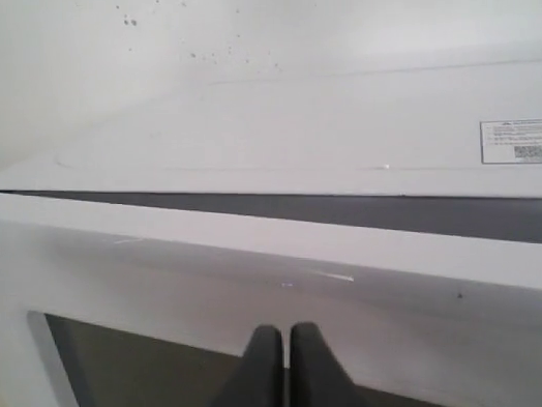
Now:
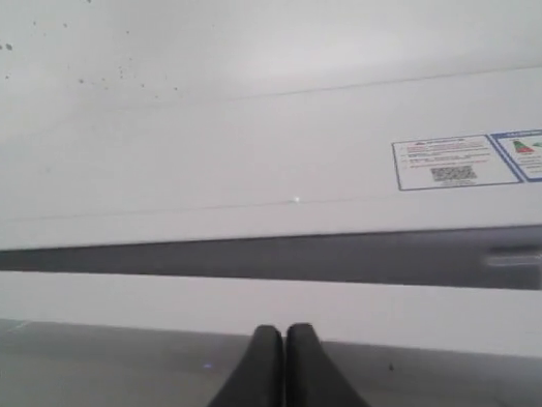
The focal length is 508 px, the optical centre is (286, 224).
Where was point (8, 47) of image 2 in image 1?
[133, 22]
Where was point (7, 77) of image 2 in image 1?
[131, 49]
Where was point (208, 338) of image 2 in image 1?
[314, 262]
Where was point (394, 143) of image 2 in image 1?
[482, 122]
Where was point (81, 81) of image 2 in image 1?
[193, 55]
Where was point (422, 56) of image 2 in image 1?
[520, 39]
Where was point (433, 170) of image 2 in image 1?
[516, 147]
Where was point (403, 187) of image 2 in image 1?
[485, 161]
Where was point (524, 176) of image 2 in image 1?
out of view
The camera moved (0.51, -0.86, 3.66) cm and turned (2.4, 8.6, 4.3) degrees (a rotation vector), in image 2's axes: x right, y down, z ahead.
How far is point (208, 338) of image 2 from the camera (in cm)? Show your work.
Same point in image 1: (314, 262)
Lens distortion: small
Corrected for the turn = (314, 262) rotated by (-2.4, -8.6, -4.3) degrees = (241, 284)
Parallax in y = 284 − 338 = -54 px
Pixels from centre = 284 − 224 = 60 px
Depth = (focal length × move down − pixels from centre × move ahead) / parallax = (508 × (-0.86) − 60 × 3.66) / (-54) = (-436.88 − 219.6) / (-54) = -656.48 / (-54) = 12.2 cm
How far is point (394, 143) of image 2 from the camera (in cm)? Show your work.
Same point in image 1: (482, 122)
Lens distortion: small
Corrected for the turn = (482, 122) rotated by (-2.4, -8.6, -4.3) degrees = (391, 137)
Parallax in y = 137 − 143 = -6 px, too small to triangulate
Estimated depth ≈ 25.4 cm
